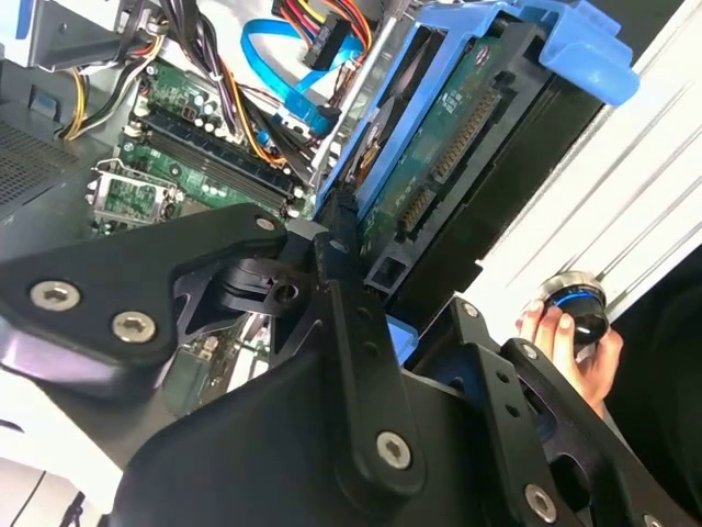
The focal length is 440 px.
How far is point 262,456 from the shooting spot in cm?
6.0

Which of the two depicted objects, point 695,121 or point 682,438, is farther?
point 682,438

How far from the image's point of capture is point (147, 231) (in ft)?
0.280

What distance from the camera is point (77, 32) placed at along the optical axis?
242mm

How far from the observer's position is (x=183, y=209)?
1.348 feet

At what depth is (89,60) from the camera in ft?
0.841

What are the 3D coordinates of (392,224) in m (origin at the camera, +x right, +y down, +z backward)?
(0.012, -0.010, -0.121)

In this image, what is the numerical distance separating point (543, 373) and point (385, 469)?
2.62 inches

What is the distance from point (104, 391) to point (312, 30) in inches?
7.24

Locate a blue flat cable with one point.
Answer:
(284, 86)

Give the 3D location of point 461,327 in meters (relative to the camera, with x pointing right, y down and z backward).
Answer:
(0.029, 0.017, -0.111)

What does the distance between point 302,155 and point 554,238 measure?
0.276 metres

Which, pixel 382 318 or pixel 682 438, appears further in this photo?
pixel 682 438

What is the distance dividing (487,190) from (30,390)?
10.1 centimetres

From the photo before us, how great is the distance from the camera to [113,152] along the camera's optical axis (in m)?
0.394

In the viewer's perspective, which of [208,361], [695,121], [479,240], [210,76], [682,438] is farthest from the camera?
[682,438]

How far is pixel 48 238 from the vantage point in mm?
348

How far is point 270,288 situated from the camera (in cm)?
10.8
